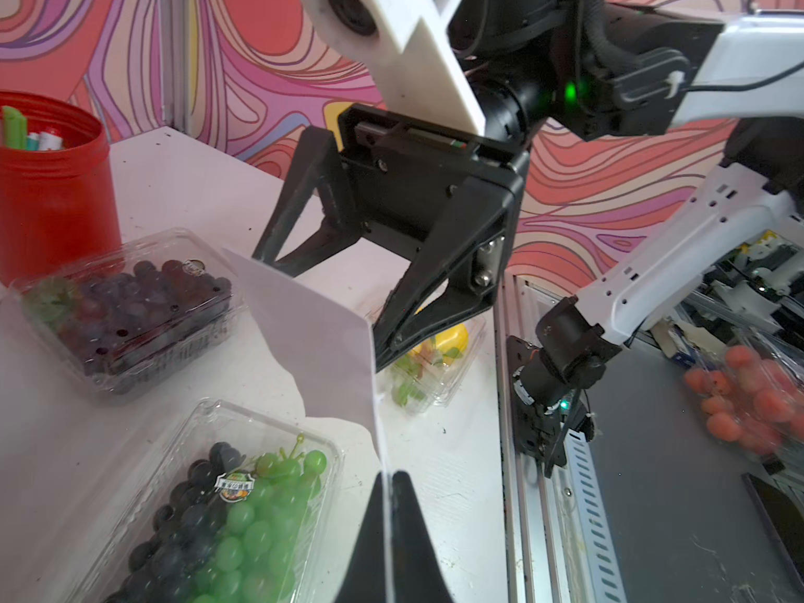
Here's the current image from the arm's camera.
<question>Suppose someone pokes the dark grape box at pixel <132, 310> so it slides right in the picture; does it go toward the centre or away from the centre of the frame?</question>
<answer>Toward the centre</answer>
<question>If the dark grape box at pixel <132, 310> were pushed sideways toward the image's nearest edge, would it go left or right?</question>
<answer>Left</answer>
